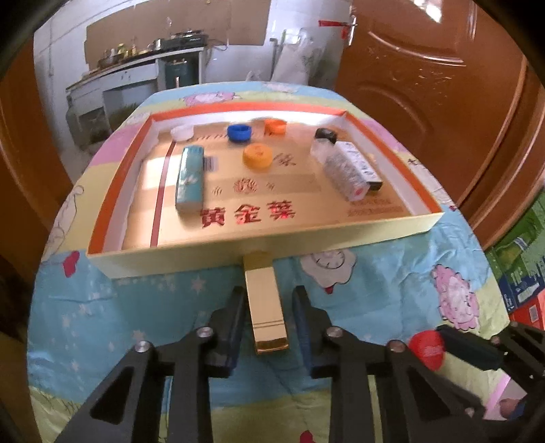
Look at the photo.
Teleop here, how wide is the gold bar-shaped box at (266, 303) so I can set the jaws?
1.8cm
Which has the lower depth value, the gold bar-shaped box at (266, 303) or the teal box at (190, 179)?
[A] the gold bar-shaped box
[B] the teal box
A
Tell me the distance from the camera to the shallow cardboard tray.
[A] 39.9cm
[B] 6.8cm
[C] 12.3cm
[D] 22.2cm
C
